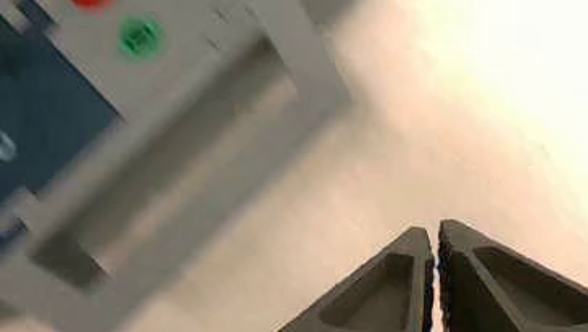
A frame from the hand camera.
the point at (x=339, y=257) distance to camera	311 millimeters
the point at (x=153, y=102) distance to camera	229 millimeters
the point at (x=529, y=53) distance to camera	306 millimeters
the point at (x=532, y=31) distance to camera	306 millimeters
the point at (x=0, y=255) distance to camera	233 millimeters
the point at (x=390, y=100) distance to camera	311 millimeters
